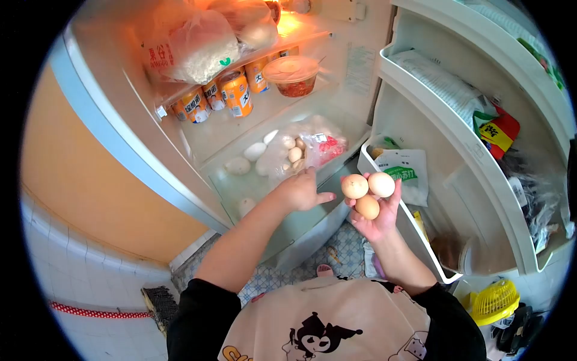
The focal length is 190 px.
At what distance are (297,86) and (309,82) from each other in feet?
0.139

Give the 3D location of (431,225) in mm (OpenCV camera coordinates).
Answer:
(349, 122, 400)

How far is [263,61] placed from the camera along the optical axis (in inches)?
16.43

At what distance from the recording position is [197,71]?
0.230 m

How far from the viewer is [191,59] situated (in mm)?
214

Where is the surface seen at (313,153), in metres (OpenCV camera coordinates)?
(0.030, -0.070, 0.471)

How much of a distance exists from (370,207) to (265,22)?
401mm

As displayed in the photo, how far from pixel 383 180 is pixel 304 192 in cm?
13.9

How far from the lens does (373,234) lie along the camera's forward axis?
1.065 ft

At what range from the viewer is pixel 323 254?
1324mm

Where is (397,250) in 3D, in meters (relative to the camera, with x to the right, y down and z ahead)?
(0.186, 0.135, 0.305)

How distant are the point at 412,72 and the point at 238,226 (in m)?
0.358

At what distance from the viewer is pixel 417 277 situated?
28.0 cm

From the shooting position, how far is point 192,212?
257 millimetres

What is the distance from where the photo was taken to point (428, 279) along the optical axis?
275 millimetres

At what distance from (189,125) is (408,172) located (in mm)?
588

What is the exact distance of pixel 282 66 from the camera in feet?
1.343
